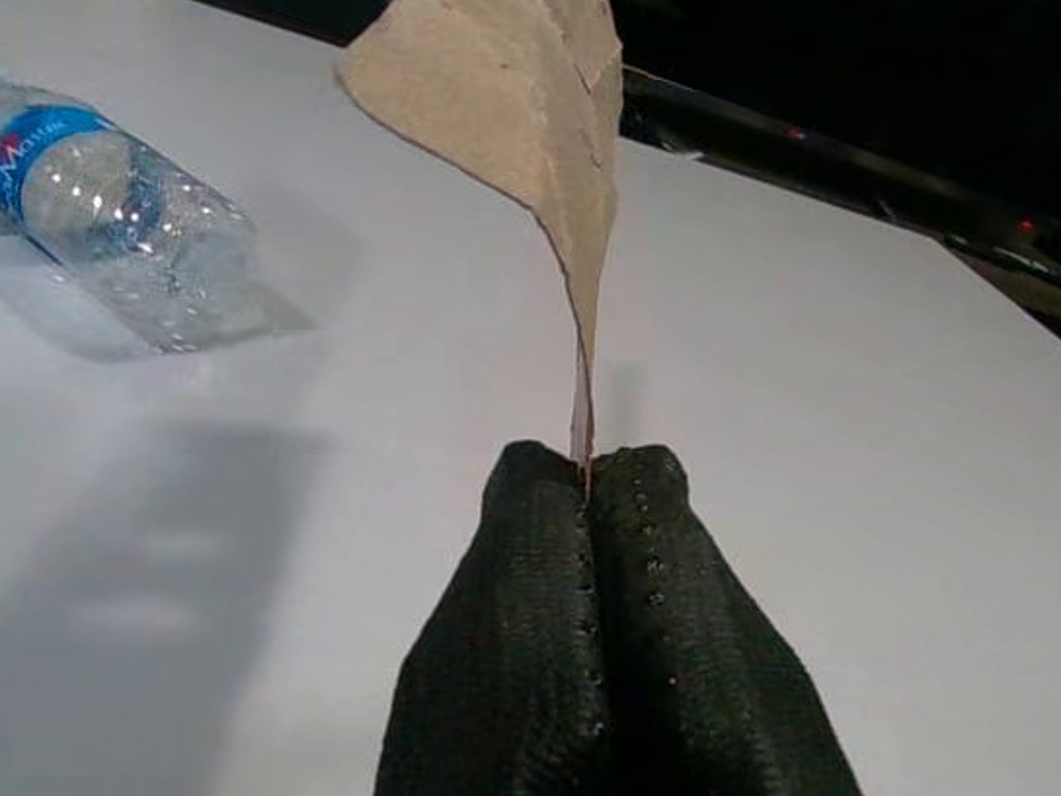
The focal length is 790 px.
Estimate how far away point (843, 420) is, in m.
0.38
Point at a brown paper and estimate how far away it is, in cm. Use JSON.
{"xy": [490, 63], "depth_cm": 11.0}
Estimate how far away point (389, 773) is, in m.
0.06
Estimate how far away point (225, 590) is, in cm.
19.4
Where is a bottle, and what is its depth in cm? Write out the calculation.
Position in the image: (143, 233)
Endpoints: (44, 249), (139, 140)
Size in pixels = sqrt((139 - 44)**2 + (249 - 140)**2) = 145 px
Real size ~ 4.9 cm
Depth = focal length * real size / size in pixels = 790 * 4.9 / 145 = 26.7 cm
